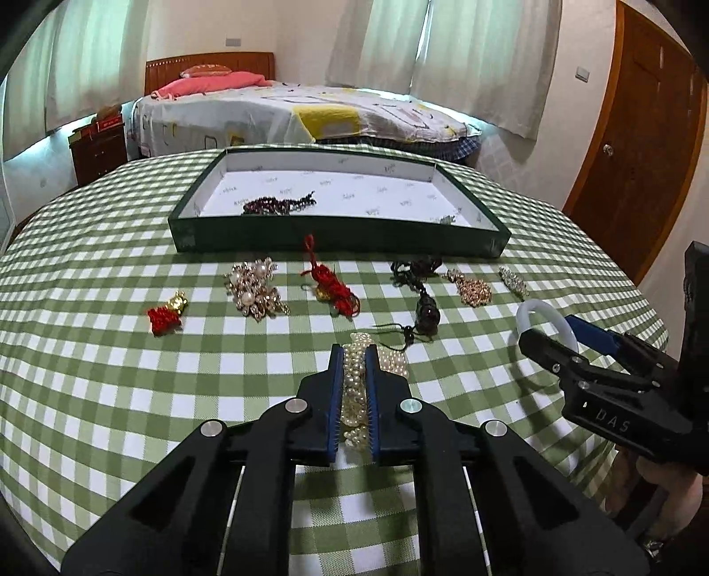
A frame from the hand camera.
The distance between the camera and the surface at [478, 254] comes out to 10.6 inches.
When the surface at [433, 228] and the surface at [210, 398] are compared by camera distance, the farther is the surface at [433, 228].
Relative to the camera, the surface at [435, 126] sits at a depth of 44.1 inches.
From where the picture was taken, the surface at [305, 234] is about 8.6 inches away.
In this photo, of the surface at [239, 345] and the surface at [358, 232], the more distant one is the surface at [358, 232].
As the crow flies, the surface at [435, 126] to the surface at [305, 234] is 48.8 inches.
